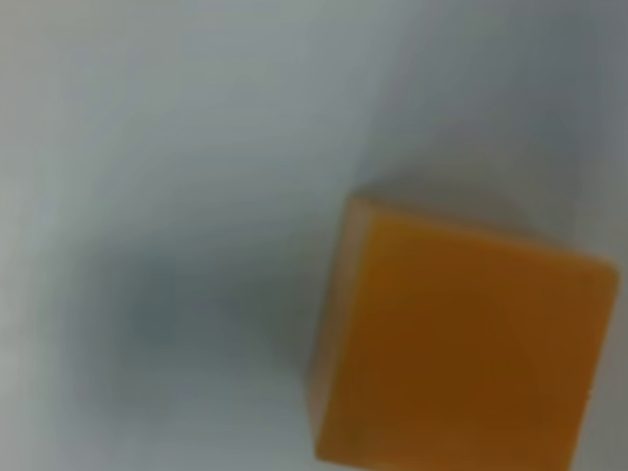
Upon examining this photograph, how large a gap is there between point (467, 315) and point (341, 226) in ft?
0.141

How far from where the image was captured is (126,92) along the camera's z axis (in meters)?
0.172

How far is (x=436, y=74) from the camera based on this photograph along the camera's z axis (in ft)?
0.577

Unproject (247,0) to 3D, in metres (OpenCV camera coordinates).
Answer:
(-0.012, -0.043, 0.172)

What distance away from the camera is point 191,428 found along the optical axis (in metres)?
0.178

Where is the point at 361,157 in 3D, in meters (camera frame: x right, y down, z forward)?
(0.009, -0.015, 0.176)

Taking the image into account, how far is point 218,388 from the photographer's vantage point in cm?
17.8

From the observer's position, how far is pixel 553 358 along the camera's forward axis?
0.459 feet

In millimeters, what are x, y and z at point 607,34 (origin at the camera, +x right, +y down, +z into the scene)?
(54, -37, 177)

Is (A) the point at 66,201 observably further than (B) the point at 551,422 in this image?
Yes

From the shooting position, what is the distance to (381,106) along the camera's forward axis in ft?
0.576

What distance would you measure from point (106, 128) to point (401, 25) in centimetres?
5.7

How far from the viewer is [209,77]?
0.173m

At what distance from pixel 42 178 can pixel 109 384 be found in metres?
0.041

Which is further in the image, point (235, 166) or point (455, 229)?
point (235, 166)

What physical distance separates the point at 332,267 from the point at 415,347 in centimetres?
4.0

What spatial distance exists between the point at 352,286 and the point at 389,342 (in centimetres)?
1.1

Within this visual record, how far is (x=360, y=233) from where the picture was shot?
0.477 feet

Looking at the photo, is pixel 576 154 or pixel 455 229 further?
pixel 576 154

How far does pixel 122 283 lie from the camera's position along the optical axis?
0.175m

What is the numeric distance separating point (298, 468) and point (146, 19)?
0.090 m
